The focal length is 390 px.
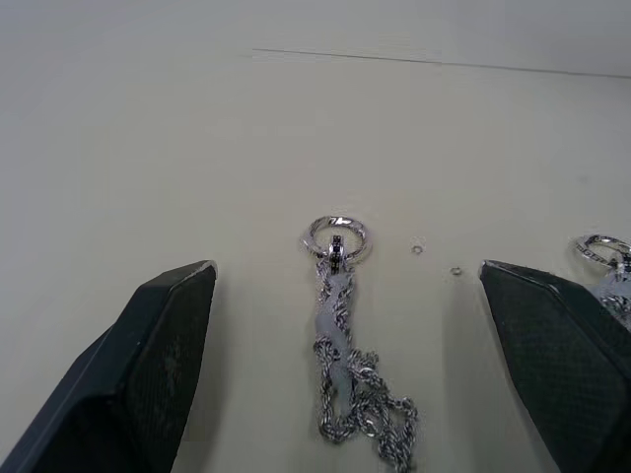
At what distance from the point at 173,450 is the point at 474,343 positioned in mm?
73

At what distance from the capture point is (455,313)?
0.105 metres

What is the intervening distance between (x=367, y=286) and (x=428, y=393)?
3.3 cm

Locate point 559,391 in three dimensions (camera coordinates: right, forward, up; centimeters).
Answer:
(4.2, 6.8, -2.8)

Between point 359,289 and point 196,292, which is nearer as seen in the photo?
point 196,292

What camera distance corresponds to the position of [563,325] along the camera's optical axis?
0.220 feet

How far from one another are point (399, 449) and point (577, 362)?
39mm

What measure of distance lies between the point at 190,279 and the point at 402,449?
5.7 centimetres

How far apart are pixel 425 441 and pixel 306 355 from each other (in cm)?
3.2

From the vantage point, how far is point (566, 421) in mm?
66

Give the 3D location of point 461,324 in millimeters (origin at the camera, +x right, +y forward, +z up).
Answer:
(38, 102, -24)

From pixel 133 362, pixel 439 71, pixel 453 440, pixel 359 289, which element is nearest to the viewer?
pixel 133 362

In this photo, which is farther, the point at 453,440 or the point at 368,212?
the point at 368,212

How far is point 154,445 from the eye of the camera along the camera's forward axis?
63 millimetres

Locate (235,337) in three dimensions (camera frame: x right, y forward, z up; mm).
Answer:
(-21, 98, -26)

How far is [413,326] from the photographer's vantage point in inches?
4.01

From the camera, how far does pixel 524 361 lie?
3.14 inches

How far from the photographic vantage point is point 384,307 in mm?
106

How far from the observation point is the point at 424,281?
112 millimetres

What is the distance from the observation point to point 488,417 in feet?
0.281

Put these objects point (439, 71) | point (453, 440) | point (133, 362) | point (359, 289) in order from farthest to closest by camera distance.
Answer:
point (439, 71) > point (359, 289) > point (453, 440) > point (133, 362)

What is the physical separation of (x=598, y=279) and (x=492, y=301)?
0.038 metres
